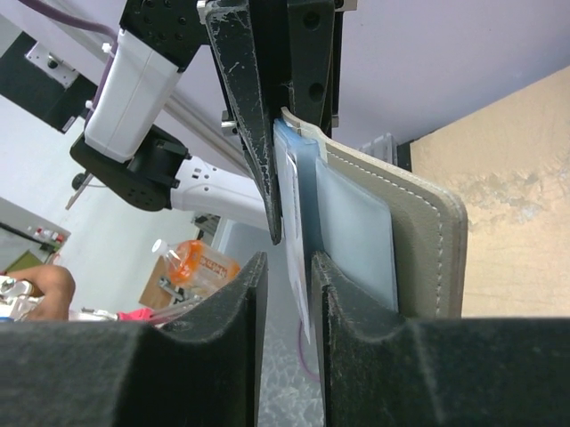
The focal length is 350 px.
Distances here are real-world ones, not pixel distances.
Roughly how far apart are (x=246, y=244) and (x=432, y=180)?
493mm

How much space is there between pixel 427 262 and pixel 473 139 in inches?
22.30

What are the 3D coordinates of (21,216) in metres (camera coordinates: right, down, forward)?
(-1.801, -0.011, 2.310)

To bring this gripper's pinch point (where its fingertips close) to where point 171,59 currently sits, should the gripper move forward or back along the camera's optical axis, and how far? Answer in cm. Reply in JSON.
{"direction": "forward", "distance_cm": 13.9}

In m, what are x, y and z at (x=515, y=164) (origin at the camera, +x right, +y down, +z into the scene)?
(0.317, -0.076, 0.489)

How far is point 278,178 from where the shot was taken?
7.36 inches

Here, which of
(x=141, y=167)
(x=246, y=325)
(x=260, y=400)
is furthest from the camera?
(x=141, y=167)

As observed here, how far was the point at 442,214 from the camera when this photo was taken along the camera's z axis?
7.9 cm

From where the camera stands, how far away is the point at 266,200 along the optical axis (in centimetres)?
19.3

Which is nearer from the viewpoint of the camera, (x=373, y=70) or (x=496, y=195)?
(x=496, y=195)

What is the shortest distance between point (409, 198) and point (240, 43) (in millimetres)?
125

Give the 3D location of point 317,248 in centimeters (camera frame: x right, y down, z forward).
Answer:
(1.1, 1.3, 14.5)

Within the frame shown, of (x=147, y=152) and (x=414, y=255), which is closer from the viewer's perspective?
(x=414, y=255)

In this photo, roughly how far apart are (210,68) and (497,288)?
23.21 inches

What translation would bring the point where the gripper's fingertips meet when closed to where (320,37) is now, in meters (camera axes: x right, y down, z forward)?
(0.015, -0.102, 0.017)

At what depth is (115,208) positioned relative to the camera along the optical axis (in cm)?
270.1

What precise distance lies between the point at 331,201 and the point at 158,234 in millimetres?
2971

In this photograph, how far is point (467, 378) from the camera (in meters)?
0.031

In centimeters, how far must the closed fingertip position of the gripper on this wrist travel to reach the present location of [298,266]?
1.5

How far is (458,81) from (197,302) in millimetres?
736

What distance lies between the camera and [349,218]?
0.117 m

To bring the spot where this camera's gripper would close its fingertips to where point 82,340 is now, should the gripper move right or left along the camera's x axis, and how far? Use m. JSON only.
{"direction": "left", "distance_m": 0.019}

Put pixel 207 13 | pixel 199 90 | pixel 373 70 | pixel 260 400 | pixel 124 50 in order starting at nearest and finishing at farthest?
1. pixel 260 400
2. pixel 207 13
3. pixel 124 50
4. pixel 373 70
5. pixel 199 90

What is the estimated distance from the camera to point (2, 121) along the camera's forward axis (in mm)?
2327

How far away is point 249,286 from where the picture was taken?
10.0 centimetres

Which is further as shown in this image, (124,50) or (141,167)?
(141,167)

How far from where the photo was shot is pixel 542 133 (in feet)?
1.585
